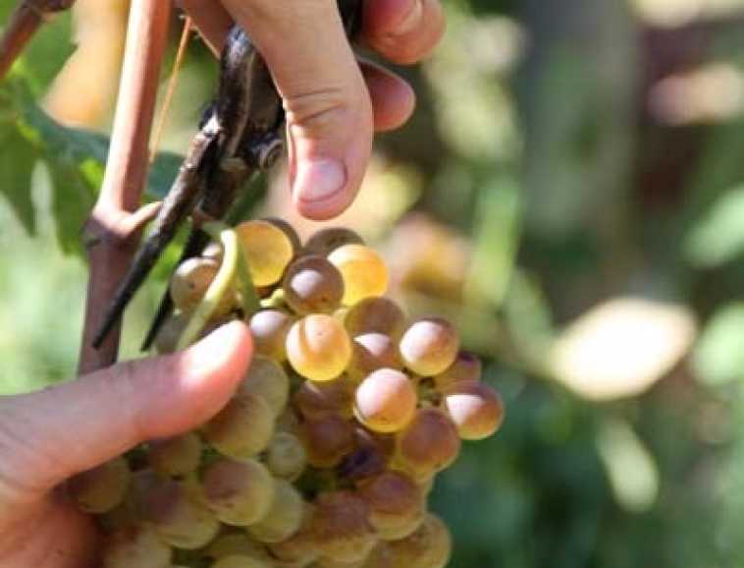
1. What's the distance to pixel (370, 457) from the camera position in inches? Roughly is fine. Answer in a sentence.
Pixel (370, 457) lies at roughly 21 inches from the camera.
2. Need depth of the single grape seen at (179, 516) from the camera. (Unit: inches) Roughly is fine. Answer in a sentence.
Measured from the camera, the single grape seen at (179, 516) is 20 inches away.
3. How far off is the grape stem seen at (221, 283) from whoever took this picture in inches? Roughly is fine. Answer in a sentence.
As far as I can tell, the grape stem seen at (221, 283) is 20 inches from the camera.
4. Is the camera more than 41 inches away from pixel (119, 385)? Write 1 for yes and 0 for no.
0
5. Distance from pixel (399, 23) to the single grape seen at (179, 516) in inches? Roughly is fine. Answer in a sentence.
The segment joining the single grape seen at (179, 516) and pixel (399, 23) has a length of 5 inches.
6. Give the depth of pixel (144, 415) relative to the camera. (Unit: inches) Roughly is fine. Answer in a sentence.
Seen from the camera, pixel (144, 415) lies at a depth of 19 inches.
